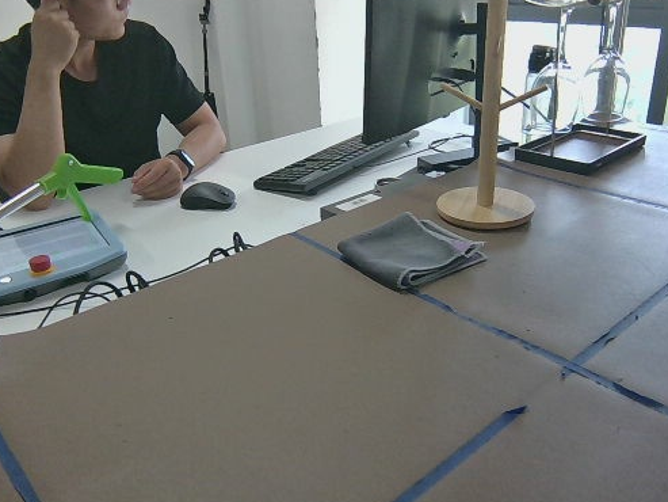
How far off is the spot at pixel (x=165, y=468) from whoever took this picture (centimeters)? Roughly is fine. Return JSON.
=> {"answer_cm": 49}
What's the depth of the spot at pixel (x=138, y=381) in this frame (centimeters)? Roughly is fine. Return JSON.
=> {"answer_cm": 59}
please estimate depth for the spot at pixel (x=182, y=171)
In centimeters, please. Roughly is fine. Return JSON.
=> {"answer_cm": 129}
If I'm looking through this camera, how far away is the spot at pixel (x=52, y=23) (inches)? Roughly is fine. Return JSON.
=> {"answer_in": 43}
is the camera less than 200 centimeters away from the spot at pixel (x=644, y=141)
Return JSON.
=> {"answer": true}
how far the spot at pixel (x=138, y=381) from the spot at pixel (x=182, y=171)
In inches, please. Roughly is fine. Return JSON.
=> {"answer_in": 30}
